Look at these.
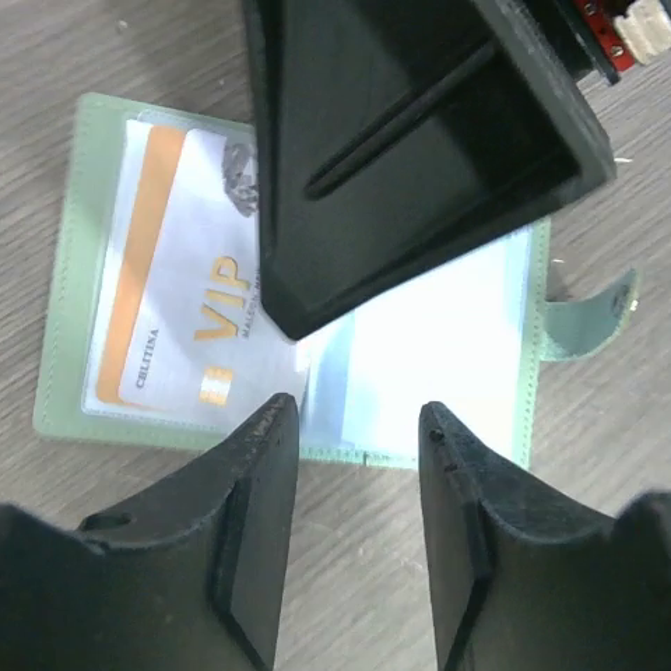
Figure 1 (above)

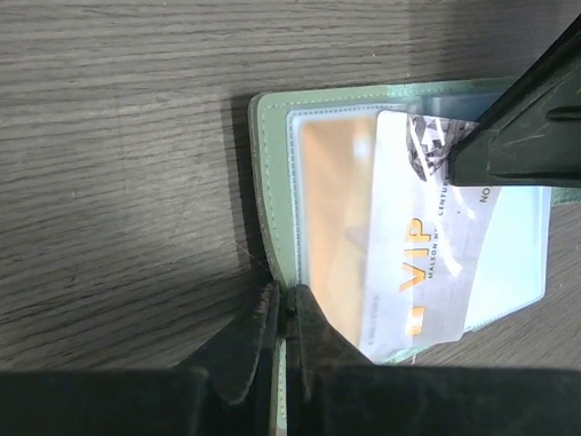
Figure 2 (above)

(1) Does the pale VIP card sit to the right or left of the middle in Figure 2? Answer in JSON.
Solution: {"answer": "right"}
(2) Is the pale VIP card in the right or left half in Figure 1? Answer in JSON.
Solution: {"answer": "left"}
